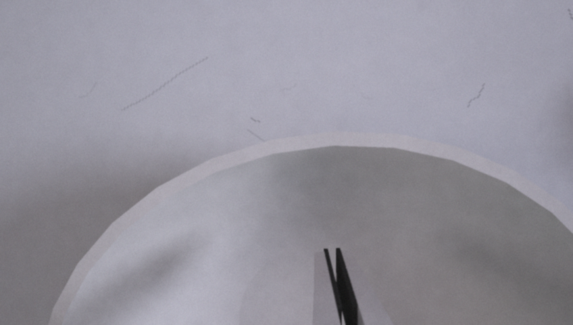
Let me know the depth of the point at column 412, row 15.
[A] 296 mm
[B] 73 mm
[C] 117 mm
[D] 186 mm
C

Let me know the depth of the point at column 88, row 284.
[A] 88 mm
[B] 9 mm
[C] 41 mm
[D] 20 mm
A

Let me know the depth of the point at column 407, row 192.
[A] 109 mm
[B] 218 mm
A

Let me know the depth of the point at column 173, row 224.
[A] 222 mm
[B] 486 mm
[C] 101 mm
C

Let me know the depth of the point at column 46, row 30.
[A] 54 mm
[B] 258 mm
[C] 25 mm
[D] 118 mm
D

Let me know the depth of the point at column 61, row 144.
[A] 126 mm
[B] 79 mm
A

